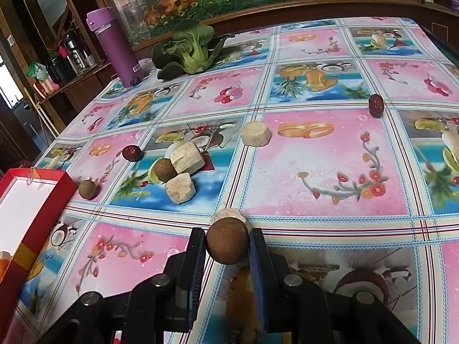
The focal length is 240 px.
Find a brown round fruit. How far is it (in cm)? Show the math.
Position in the image: (228, 235)
Opposite edges: (227, 217), (227, 264)
Span in the image = 264 - 217 = 47 px
True span ~ 2.4 cm
Distance from the camera = focal length * true span / span in the image = 240 * 2.4 / 47 = 12.3 cm
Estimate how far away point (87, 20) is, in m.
0.40
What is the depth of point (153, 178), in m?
0.24
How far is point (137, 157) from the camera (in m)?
0.27
